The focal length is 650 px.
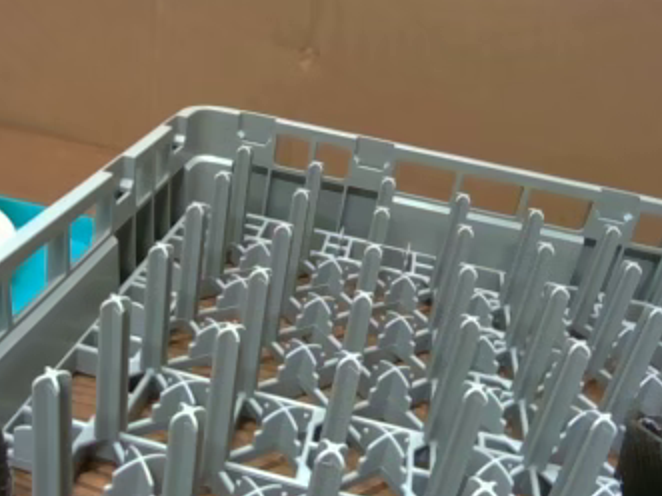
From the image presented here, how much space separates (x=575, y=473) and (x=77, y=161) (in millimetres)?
522

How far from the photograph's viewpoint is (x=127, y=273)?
418mm

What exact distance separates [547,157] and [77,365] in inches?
16.13

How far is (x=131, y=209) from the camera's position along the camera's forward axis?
406 millimetres

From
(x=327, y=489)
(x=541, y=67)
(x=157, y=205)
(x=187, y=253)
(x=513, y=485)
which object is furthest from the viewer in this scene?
(x=541, y=67)

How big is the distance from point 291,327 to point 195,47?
31.1 cm

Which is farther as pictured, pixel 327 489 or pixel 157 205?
pixel 157 205

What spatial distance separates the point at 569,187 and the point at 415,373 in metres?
0.185

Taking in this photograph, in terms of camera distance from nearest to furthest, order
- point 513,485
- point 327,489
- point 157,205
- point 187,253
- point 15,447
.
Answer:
point 327,489 < point 15,447 < point 513,485 < point 187,253 < point 157,205

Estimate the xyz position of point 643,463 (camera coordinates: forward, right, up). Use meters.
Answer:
(0.092, 0.043, -0.030)

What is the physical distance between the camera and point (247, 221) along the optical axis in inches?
20.41

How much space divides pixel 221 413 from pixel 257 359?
0.203 feet

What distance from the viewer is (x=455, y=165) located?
19.13 inches

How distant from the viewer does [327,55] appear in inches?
22.33

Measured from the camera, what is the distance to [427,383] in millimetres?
388

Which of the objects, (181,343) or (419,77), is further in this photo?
(419,77)

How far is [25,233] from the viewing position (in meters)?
0.294

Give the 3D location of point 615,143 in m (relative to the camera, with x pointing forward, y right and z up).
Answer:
(0.544, 0.237, 0.088)

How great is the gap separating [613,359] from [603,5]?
0.894ft

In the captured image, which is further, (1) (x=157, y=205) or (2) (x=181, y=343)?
(1) (x=157, y=205)

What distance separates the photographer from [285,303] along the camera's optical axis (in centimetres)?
43.3

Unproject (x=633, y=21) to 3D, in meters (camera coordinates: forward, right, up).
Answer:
(0.505, 0.237, 0.179)

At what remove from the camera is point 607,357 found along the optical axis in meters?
0.452
